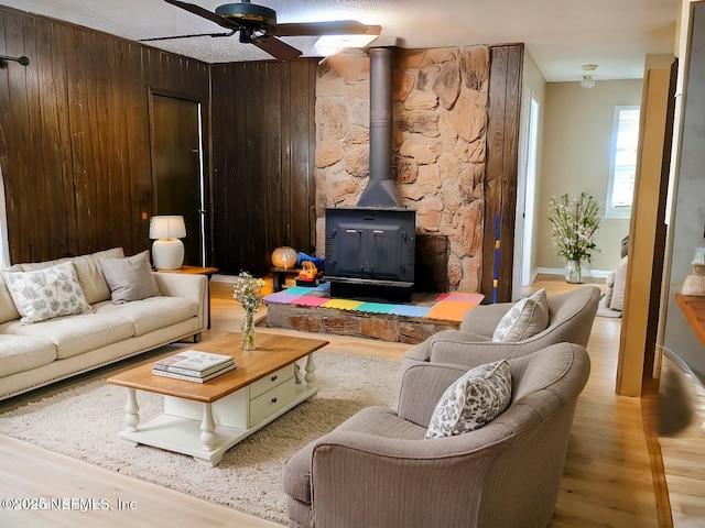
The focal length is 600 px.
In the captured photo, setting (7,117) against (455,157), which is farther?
(455,157)

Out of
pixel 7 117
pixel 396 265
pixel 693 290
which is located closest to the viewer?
pixel 693 290

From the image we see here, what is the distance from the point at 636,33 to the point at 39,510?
5.53 m

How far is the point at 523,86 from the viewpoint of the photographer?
5781mm

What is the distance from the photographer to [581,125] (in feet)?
26.1

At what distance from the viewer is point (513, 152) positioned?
5.64 meters

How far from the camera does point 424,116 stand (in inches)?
230

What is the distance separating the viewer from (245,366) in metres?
3.17

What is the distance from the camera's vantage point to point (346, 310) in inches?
206

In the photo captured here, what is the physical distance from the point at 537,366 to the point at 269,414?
1.66 metres

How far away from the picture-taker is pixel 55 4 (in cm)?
443

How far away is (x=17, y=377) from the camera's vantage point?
11.4 ft

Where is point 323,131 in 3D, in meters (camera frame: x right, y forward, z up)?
(-0.30, 6.25, 1.38)

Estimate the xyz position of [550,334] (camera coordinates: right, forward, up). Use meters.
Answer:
(0.89, 2.69, -0.32)

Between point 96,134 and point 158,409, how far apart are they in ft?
9.81

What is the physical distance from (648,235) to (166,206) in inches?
185

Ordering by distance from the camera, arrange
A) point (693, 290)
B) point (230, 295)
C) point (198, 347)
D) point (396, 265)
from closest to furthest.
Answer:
point (693, 290)
point (198, 347)
point (396, 265)
point (230, 295)

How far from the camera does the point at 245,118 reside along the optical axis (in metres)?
6.83

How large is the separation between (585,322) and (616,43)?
3.86m

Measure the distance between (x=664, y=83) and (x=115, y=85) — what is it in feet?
15.0

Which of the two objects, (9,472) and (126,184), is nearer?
(9,472)

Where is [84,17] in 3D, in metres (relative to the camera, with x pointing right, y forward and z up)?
(-2.14, 4.78, 1.97)
